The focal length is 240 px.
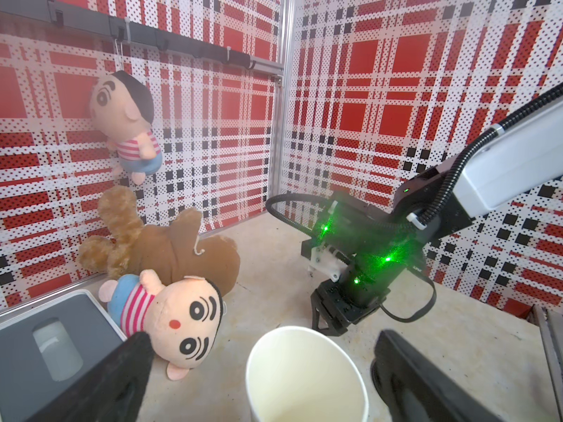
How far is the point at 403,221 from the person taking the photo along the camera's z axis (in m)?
0.288

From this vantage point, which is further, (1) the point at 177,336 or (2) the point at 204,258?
(2) the point at 204,258

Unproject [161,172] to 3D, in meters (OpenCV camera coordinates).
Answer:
(-0.315, -0.096, 0.596)

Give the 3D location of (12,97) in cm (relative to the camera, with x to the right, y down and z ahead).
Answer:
(-43.7, -17.3, 34.7)

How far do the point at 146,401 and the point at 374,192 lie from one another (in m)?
0.688

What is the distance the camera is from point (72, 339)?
0.981 ft

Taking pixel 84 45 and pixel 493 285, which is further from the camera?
pixel 493 285

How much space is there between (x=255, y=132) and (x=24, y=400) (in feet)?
2.475

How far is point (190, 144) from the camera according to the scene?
635 millimetres

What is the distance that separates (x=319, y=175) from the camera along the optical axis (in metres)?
0.831

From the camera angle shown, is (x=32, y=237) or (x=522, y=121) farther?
(x=32, y=237)

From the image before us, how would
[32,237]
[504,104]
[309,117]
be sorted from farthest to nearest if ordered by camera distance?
[309,117] → [504,104] → [32,237]

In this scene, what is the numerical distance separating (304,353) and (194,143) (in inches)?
23.03

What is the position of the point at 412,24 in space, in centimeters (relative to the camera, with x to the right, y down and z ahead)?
(30.8, -41.7, 58.6)

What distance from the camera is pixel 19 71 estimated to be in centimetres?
34.3

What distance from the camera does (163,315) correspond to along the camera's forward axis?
0.310m

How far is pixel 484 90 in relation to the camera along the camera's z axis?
538 mm

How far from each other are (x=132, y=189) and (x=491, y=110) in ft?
2.695

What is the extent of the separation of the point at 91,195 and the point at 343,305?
0.545 m

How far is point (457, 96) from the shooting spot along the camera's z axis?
1.859 feet

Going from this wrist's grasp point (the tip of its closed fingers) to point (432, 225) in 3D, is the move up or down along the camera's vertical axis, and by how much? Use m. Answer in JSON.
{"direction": "up", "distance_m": 0.035}

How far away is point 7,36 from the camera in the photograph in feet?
1.059

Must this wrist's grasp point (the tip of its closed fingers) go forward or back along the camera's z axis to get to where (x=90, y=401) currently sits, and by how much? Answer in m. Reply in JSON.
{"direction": "back", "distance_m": 0.033}

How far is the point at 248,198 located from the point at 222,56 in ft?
1.430

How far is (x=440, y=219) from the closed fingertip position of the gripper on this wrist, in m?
0.256

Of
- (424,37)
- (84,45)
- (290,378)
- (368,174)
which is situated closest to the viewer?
(290,378)

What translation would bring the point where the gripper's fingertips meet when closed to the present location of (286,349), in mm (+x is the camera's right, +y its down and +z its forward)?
(11, 65, 117)
